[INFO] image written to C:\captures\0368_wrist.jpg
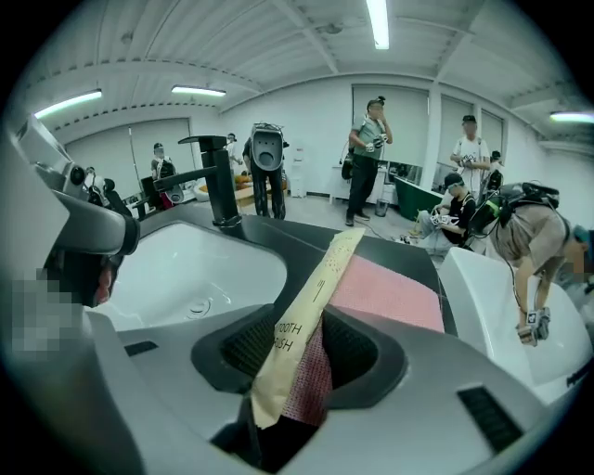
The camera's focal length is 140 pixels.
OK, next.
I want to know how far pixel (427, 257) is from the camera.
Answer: 0.18 metres
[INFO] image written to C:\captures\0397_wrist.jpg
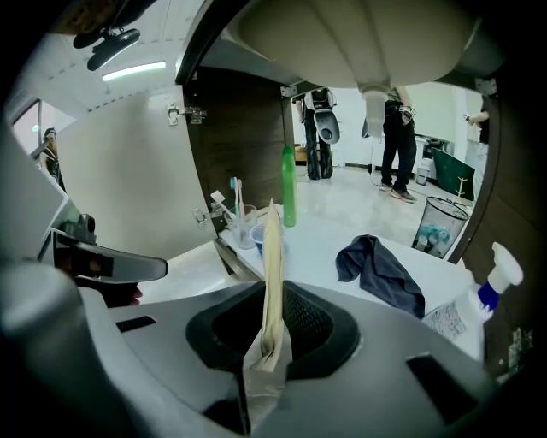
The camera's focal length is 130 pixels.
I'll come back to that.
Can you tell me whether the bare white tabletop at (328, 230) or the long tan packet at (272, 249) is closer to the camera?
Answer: the long tan packet
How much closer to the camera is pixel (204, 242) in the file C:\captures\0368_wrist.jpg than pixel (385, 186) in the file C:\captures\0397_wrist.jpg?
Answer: 0.97 metres
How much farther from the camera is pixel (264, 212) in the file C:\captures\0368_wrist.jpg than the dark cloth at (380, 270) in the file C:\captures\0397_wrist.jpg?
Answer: 1.62 metres
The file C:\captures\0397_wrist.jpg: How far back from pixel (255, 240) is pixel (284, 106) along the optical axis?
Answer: 0.20 metres
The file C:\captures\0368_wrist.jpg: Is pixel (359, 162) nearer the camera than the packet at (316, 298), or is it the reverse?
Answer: the packet at (316, 298)
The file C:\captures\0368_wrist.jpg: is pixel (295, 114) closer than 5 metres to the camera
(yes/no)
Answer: yes
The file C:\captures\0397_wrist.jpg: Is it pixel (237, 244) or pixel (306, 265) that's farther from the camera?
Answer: pixel (237, 244)
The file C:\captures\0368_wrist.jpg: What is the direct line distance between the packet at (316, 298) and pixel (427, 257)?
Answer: 0.20 metres
